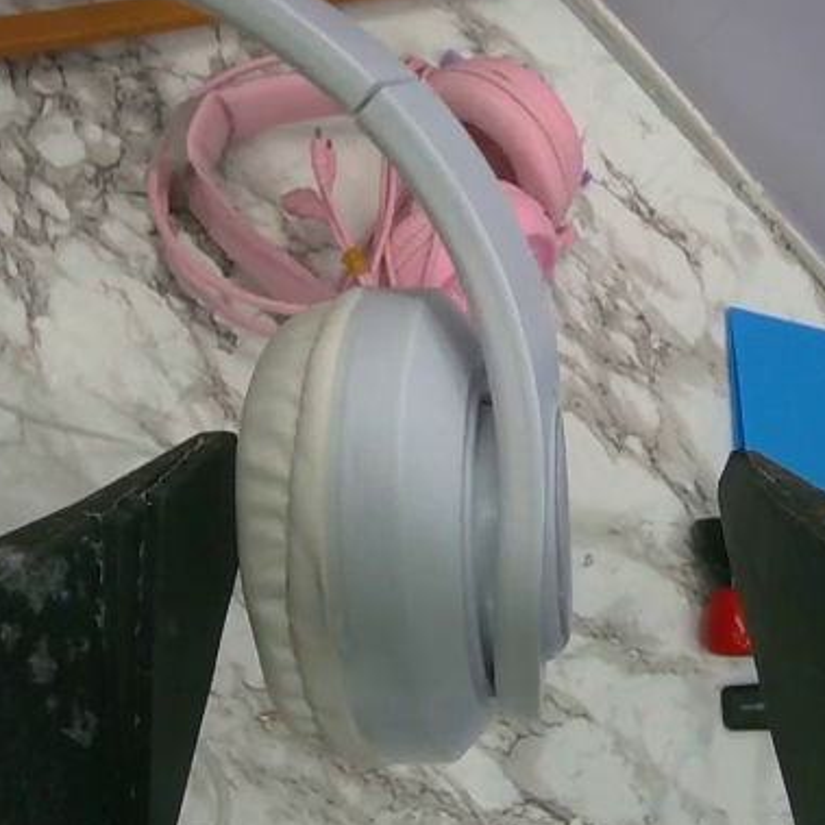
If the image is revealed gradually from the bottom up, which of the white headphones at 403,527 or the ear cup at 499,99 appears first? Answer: the white headphones
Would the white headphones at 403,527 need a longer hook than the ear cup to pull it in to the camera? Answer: no
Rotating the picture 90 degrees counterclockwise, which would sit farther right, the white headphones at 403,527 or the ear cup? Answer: the white headphones
